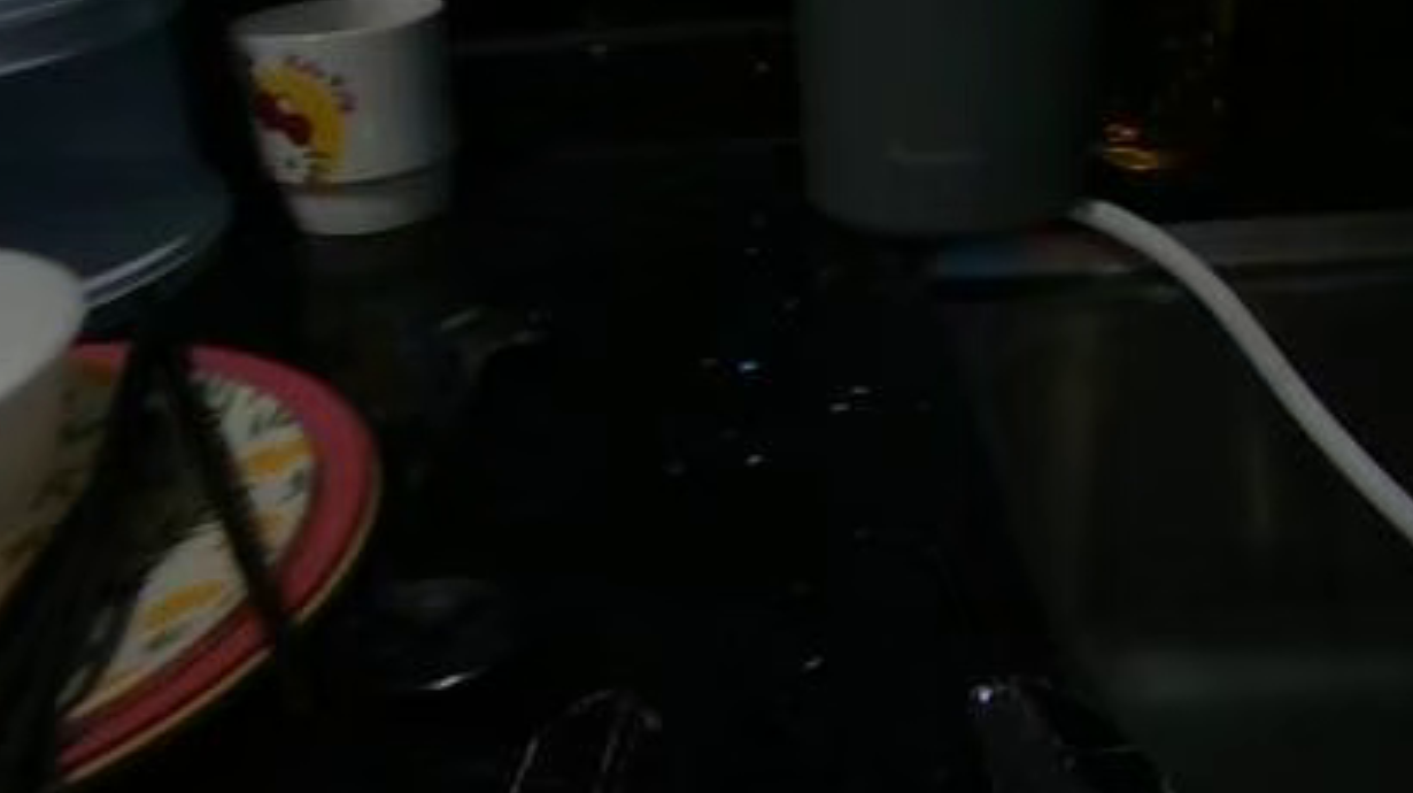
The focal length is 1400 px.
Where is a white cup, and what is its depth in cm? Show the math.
Pixel: (346, 74)
Opposite edges: (251, 130), (449, 98)
Span in pixels = √((449 − 251)² + (130 − 98)²) = 201 px
True span ≈ 7.8 cm
Depth = focal length × true span / span in pixels = 1400 × 7.8 / 201 = 54.3 cm
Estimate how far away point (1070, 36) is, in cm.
49.7
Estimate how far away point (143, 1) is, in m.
0.497
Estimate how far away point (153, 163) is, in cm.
54.2
